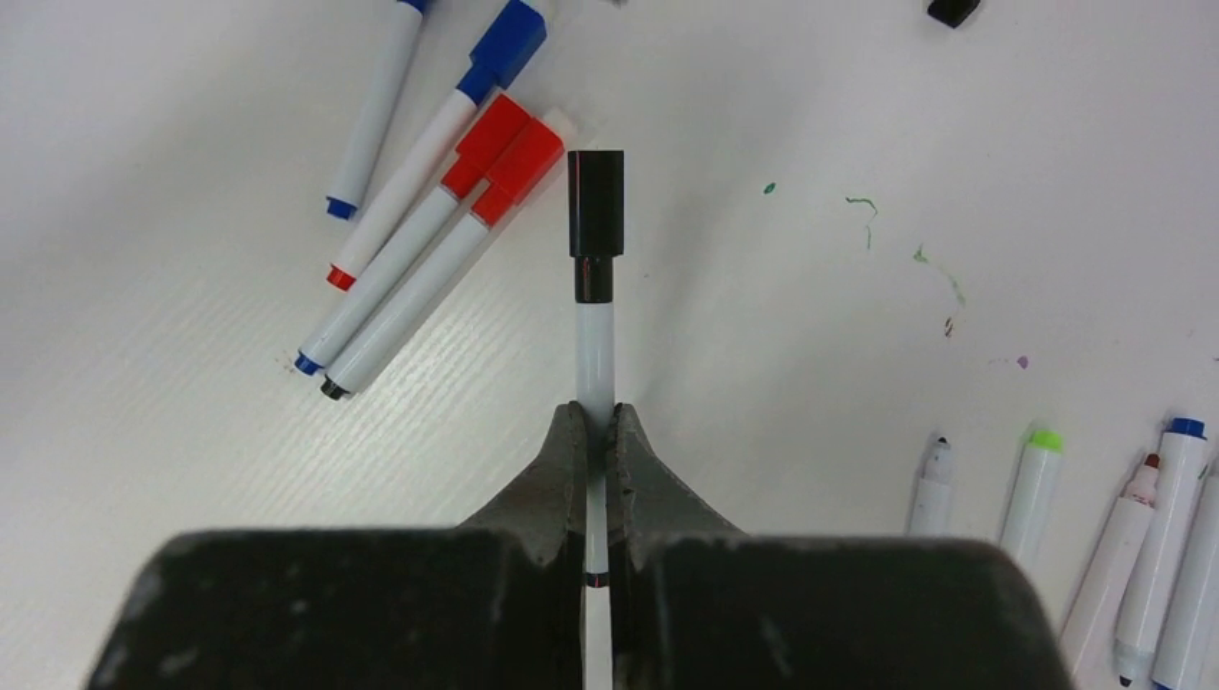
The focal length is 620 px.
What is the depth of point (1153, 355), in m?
0.200
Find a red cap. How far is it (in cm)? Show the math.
Position in the image: (505, 118)
Endpoints: (447, 187), (516, 104)
Size in pixels = √((516 - 447)² + (187 - 104)²) = 108 px
True size ≈ 3.4 cm
Distance = focal length · true size / size in pixels = 620 · 3.4 / 108 = 19.5 cm
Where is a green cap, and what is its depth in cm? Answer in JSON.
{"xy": [1042, 439], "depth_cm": 19.6}
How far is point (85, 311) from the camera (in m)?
0.197
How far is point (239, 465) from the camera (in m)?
0.195
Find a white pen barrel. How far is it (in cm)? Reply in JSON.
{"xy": [348, 187], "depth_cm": 19.8}
